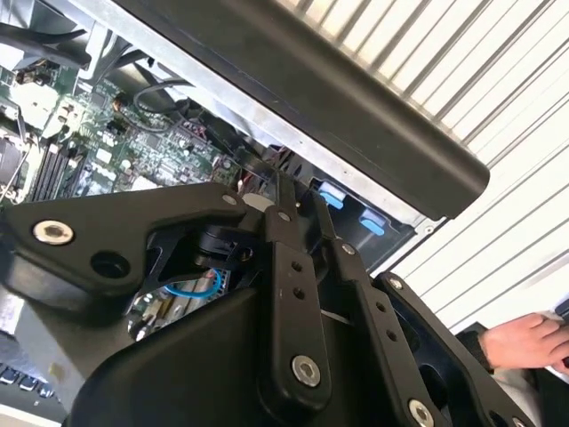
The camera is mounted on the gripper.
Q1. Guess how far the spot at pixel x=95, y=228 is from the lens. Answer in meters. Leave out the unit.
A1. 0.074

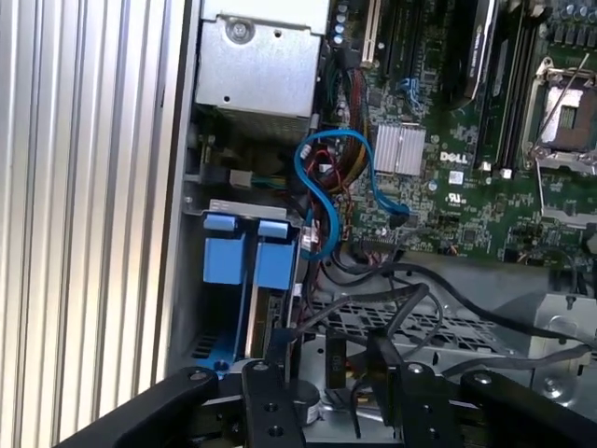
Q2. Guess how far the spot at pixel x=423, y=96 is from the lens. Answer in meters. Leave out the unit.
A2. 0.336

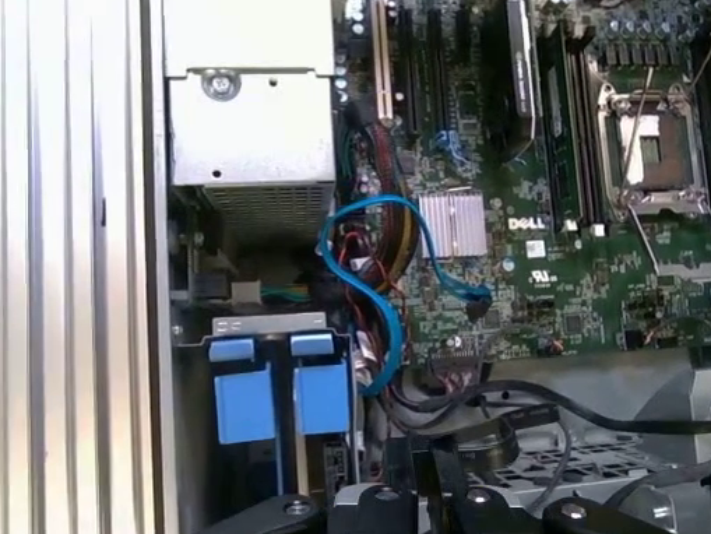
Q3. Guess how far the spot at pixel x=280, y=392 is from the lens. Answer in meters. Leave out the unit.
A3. 0.221

